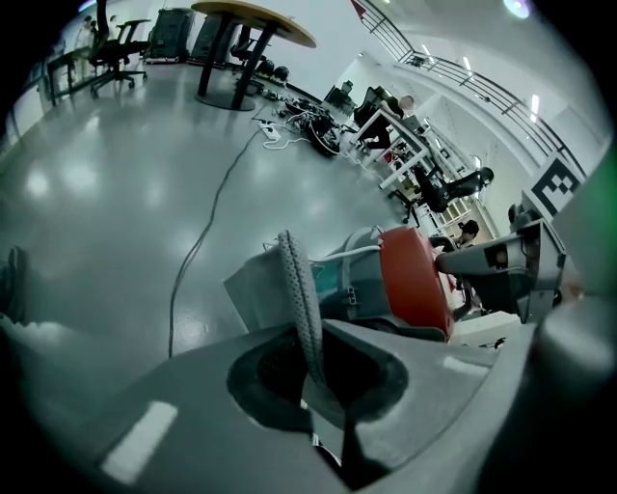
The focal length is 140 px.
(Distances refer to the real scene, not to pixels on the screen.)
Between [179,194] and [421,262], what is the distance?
2.198 ft

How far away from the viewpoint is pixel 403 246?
17.0cm

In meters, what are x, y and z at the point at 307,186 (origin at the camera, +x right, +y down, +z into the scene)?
(-0.011, -0.346, 0.773)

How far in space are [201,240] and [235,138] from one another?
655mm

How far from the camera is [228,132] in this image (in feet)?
2.105

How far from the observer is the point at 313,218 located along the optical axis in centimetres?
68.8

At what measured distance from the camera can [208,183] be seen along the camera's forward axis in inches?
18.54

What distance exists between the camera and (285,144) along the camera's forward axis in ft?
2.859

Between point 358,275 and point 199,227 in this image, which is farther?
point 199,227

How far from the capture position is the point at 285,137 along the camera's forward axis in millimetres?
918

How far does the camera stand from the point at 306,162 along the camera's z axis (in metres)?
0.886

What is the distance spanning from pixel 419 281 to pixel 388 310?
52 millimetres

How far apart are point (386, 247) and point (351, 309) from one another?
0.319ft

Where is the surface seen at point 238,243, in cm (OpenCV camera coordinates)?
(-23.1, -1.7, 45.1)

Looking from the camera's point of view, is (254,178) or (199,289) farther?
(254,178)

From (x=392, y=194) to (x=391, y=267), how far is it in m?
1.697

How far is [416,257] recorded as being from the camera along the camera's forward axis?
0.153 metres

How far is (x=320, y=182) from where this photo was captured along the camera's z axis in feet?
2.829

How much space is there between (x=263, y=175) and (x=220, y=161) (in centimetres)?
21.1

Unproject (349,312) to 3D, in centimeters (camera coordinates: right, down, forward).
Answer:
(5.5, 8.7, 18.6)

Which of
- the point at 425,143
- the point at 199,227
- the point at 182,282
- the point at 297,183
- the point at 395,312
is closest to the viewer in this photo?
the point at 395,312

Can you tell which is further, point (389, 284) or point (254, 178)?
point (254, 178)

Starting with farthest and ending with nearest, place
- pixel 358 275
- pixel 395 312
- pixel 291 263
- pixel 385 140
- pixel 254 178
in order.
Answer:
1. pixel 385 140
2. pixel 254 178
3. pixel 358 275
4. pixel 395 312
5. pixel 291 263
